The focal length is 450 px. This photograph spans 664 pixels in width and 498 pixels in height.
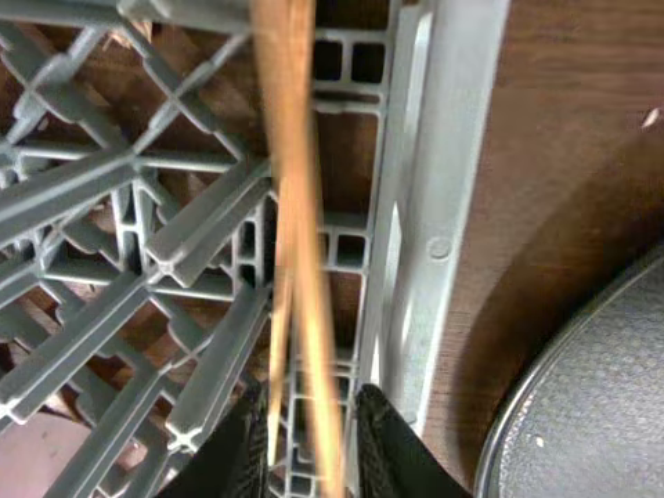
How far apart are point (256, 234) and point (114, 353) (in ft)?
0.32

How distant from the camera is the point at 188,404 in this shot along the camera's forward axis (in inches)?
4.93

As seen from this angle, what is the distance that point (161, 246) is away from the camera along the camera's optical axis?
0.12 meters

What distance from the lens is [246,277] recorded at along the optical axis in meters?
0.19

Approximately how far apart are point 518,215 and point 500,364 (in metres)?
0.07

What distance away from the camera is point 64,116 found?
0.540ft

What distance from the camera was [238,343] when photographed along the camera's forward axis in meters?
0.16

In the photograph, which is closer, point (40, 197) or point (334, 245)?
point (40, 197)

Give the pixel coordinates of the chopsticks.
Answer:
[295,208]

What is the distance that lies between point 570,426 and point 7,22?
29.5 cm

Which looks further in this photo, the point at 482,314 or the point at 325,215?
the point at 482,314

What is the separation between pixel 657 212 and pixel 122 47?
212 mm

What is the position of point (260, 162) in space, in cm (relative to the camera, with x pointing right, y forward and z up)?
(-2.7, 16.6, 3.2)

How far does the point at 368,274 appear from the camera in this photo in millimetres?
183

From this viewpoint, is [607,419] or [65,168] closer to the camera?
[65,168]

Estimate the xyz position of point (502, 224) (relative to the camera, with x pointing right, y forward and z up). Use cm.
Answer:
(6.9, 18.4, 1.0)

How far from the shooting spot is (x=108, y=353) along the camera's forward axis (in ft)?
0.68

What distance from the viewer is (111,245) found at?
0.19 metres
